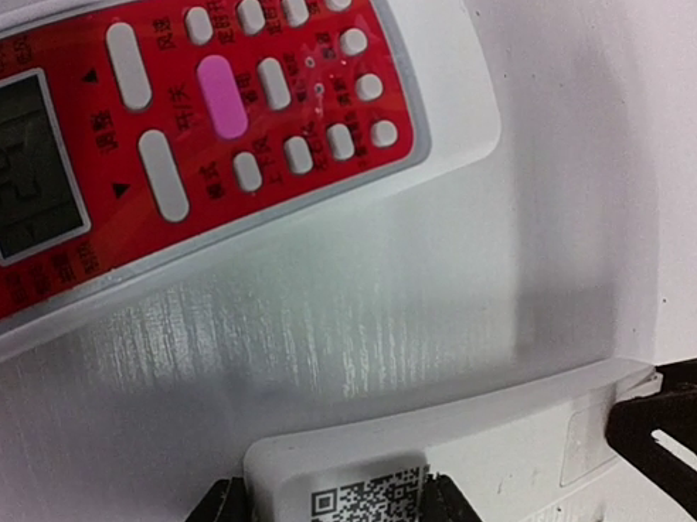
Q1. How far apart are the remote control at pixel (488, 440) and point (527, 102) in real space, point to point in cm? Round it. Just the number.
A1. 10

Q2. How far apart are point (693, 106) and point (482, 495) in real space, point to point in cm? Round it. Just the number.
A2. 25

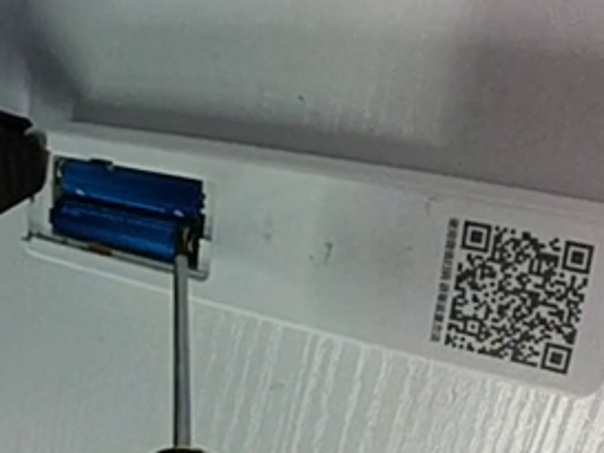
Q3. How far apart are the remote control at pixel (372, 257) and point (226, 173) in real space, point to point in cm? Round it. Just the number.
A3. 4

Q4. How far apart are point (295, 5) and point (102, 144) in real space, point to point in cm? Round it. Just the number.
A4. 6

